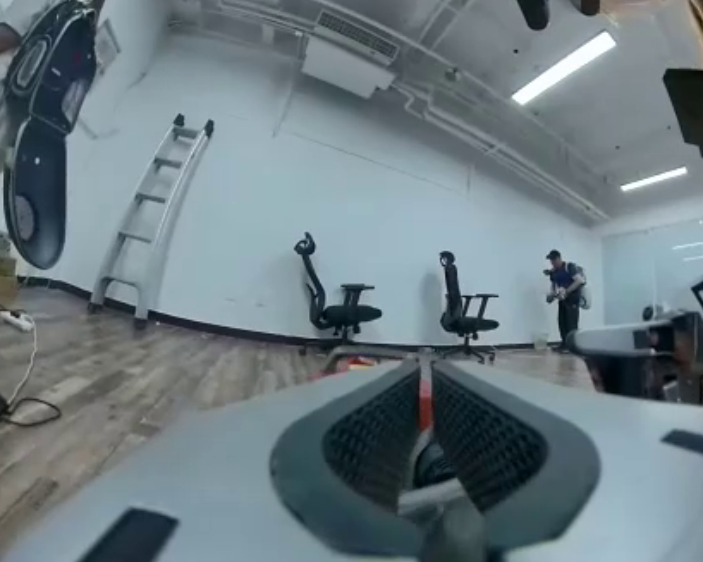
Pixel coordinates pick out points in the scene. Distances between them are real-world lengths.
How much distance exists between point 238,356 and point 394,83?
3.235 m

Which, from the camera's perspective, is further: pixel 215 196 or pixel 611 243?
pixel 611 243

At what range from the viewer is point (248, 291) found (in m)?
2.741

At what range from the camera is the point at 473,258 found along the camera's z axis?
3460 mm

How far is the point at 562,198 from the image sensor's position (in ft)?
12.225

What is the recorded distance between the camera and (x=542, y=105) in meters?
2.729

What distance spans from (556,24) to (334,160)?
10.580ft

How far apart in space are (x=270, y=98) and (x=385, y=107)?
1.549 meters

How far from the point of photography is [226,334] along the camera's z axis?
2684 mm

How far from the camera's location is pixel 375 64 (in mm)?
2297

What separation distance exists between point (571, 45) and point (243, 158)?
424.8 cm

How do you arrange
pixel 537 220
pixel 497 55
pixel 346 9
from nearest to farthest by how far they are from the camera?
1. pixel 346 9
2. pixel 497 55
3. pixel 537 220

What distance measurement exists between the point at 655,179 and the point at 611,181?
86.4 centimetres

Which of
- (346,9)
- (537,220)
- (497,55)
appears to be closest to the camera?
(346,9)

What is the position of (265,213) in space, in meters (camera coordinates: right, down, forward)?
(-0.937, -0.684, 2.779)

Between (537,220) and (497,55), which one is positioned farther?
(537,220)

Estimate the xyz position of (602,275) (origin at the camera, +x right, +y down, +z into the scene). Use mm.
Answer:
(5573, 156, 4157)

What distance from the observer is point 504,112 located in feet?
10.044

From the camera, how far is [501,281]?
358.9cm

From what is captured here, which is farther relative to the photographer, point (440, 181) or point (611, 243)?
point (611, 243)

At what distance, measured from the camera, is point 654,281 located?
2.972 meters

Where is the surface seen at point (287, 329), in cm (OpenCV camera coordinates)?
(-66.8, 50.5, 284.4)

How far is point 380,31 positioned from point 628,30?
316.1 centimetres
